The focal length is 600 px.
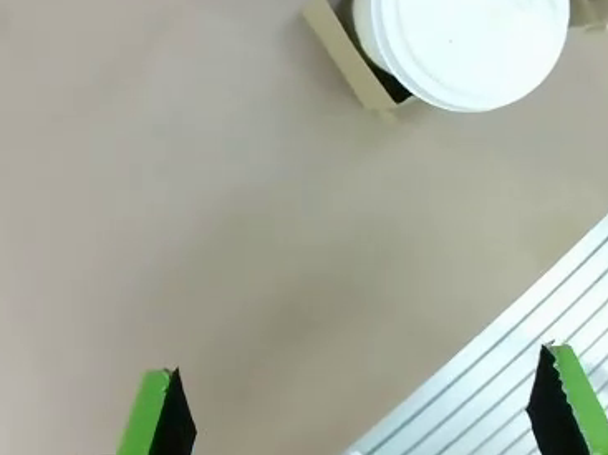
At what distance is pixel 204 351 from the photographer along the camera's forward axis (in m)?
0.439

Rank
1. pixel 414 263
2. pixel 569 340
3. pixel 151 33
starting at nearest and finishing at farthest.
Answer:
pixel 151 33
pixel 414 263
pixel 569 340

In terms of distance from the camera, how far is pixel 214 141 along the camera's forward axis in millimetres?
410

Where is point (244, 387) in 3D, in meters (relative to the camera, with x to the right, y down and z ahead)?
(-0.046, 0.123, 0.448)

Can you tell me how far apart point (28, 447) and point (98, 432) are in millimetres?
67

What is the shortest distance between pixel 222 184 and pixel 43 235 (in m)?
0.138

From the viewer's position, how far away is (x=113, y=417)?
0.444 meters

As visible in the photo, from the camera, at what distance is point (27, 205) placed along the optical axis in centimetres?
40.6

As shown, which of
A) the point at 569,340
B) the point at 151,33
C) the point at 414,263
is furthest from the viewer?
the point at 569,340

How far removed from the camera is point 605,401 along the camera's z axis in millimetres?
649

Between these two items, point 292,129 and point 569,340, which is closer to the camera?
point 292,129

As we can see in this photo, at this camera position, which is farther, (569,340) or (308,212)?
(569,340)

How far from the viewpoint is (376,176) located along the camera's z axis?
42.5 cm

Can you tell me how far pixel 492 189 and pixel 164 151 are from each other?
0.241m

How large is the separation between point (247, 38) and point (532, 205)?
247mm

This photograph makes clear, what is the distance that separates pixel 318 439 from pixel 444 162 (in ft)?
0.782

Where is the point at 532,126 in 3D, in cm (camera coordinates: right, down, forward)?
(17.2, -7.7, 42.8)

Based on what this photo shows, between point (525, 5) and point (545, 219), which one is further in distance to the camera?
point (545, 219)

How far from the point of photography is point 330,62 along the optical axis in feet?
1.331

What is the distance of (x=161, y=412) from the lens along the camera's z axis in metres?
0.120

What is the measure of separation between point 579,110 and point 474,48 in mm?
241

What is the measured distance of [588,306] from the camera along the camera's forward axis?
620 mm

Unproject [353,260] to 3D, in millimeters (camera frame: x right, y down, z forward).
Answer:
(36, 24, 436)
